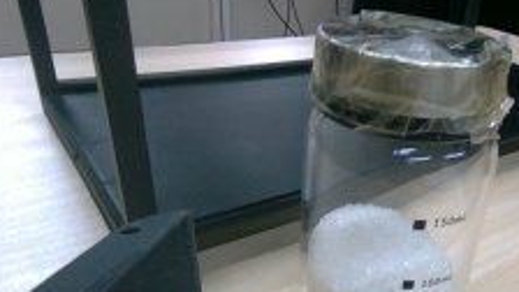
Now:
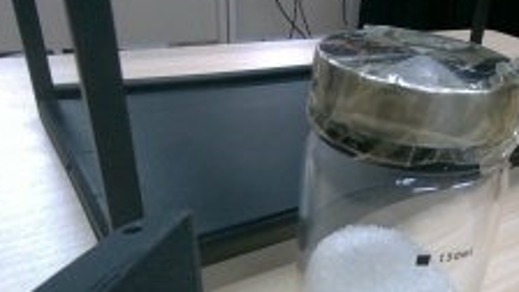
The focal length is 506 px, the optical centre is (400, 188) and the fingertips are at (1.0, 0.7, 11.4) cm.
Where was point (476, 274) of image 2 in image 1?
[468, 247]
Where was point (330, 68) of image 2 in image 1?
[331, 47]
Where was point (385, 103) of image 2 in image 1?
[383, 76]
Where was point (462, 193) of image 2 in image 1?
[454, 162]
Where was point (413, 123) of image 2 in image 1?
[408, 95]
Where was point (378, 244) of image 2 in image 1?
[377, 220]
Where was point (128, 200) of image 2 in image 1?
[140, 184]
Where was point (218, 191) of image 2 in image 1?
[222, 177]
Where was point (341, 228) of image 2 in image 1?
[342, 206]
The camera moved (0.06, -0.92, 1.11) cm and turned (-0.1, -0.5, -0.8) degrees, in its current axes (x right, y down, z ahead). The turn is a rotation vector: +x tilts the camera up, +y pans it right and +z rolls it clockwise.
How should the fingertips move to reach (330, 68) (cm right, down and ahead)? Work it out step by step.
Match in image 1: (331, 47)
Lens distortion: small
Corrected for the turn = (331, 47) rotated by (0.1, 0.5, 0.8) degrees = (337, 45)
Disparity in y = 45 − 68 = -23 px
Pixels from centre = 45 − 188 = -143 px
Depth = (focal length × move down − pixels from centre × move ahead) ÷ disparity = (506 × (-0.92) − (-143) × 1.11) ÷ (-23) = (-465.52 − (-158.73)) ÷ (-23) = -306.79 ÷ (-23) = 13.3 cm
Right of the camera = (x − centre x) × depth ÷ focal length = (330 − 400) × 13.3 ÷ 506 = -1.8 cm
Down from the camera = (y − centre y) × depth ÷ focal length = (68 − 188) × 13.3 ÷ 506 = -3.2 cm
From the fingertips = (right, down, depth) − fingertips = (-1.8, -3.2, 13.3) − (1.0, 0.7, 11.4) = (-2.8, -3.9, 1.9) cm
Between the fingers? no
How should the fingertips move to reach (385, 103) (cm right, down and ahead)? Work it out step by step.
Match in image 1: (383, 76)
Lens distortion: small
Corrected for the turn = (383, 76) rotated by (0.1, 0.5, 0.8) degrees = (389, 75)
Disparity in y = 75 − 103 = -28 px
Pixels from centre = 75 − 188 = -113 px
Depth = (focal length × move down − pixels from centre × move ahead) ÷ disparity = (506 × (-0.92) − (-113) × 1.11) ÷ (-28) = (-465.52 − (-125.43)) ÷ (-28) = -340.09 ÷ (-28) = 12.1 cm
Right of the camera = (x − centre x) × depth ÷ focal length = (385 − 400) × 12.1 ÷ 506 = -0.4 cm
Down from the camera = (y − centre y) × depth ÷ focal length = (103 − 188) × 12.1 ÷ 506 = -2.0 cm
From the fingertips = (right, down, depth) − fingertips = (-0.4, -2.0, 12.1) − (1.0, 0.7, 11.4) = (-1.4, -2.7, 0.7) cm
Between the fingers? no
